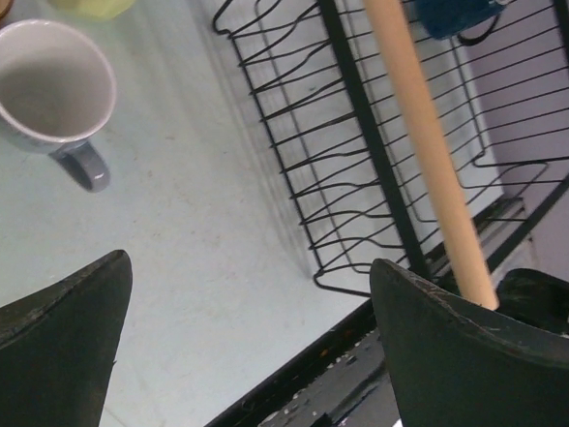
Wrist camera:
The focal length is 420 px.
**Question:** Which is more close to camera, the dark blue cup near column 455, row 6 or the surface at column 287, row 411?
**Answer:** the surface at column 287, row 411

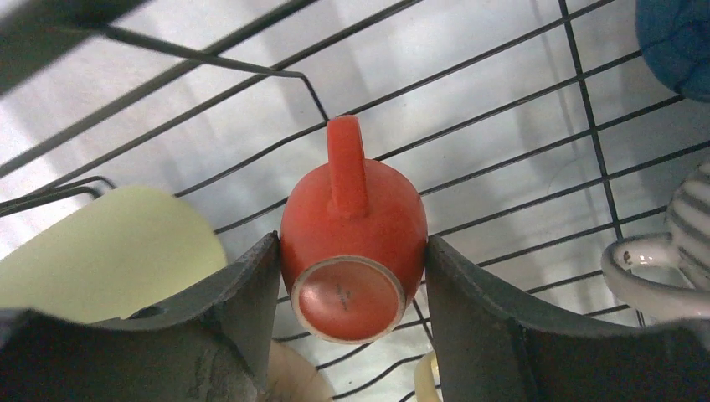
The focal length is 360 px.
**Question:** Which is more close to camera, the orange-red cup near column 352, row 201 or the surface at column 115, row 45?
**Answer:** the orange-red cup near column 352, row 201

